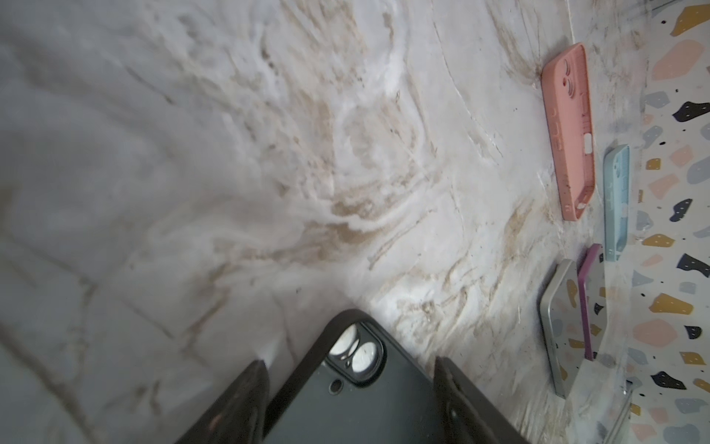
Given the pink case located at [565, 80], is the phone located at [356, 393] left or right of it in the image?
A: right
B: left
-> B
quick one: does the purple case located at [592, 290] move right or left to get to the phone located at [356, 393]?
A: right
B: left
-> B
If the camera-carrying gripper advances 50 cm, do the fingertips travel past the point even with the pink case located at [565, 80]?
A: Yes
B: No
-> A
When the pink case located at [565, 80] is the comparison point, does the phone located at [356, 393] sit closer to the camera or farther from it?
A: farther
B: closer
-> B
